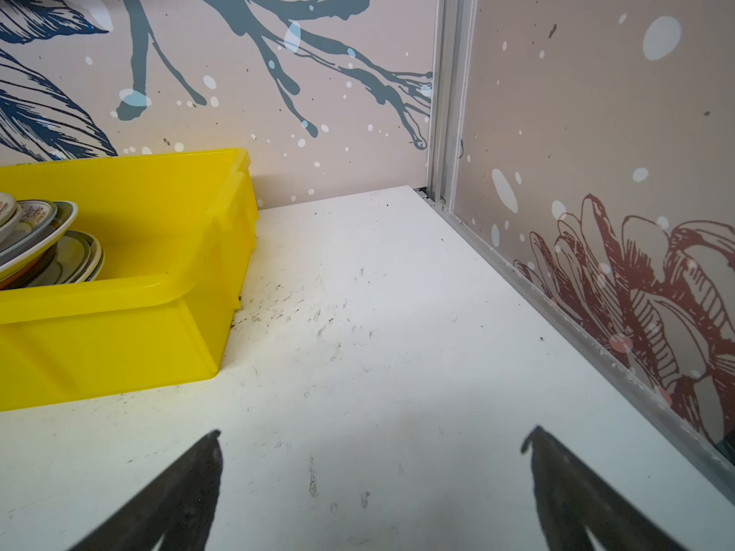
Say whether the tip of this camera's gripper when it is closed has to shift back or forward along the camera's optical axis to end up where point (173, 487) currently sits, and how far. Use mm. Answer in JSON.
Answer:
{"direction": "back", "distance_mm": 21}

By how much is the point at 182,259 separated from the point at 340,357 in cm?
13.2

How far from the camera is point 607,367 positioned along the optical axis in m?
0.290

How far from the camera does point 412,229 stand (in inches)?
15.85

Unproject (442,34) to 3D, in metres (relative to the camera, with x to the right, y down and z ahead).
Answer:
(0.102, -0.304, 0.411)

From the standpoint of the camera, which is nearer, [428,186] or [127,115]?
[127,115]

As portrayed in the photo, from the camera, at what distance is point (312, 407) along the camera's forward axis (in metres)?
0.223

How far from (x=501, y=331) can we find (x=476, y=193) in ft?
0.831

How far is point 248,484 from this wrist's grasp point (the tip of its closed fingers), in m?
0.135

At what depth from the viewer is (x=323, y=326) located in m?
0.281

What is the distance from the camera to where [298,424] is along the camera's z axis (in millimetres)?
214

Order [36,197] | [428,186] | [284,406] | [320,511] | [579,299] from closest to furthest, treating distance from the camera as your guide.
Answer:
[320,511], [284,406], [579,299], [36,197], [428,186]

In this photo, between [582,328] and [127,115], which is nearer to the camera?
[582,328]

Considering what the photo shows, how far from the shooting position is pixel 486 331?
0.878 ft

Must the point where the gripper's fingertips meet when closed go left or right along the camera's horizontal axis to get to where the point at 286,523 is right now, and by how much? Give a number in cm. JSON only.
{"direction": "left", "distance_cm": 4.7}

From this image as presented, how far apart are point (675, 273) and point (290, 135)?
0.447m

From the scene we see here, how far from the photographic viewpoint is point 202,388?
23.8 cm

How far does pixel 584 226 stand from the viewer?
0.948 ft

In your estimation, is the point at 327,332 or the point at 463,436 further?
the point at 327,332

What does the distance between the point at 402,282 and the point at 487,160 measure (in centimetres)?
21.7

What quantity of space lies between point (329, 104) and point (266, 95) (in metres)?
0.083

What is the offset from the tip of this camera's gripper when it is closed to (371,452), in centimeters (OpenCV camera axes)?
(0.0, 5.5, 10.1)

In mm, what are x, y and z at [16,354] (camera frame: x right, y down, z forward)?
(-213, 45, 194)

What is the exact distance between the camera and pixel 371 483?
18.4cm

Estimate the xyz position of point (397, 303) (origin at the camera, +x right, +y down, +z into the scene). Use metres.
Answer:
(0.029, 0.025, 0.300)

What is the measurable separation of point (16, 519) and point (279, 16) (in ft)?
1.539

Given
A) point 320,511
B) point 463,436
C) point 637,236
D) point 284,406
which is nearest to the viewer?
point 320,511
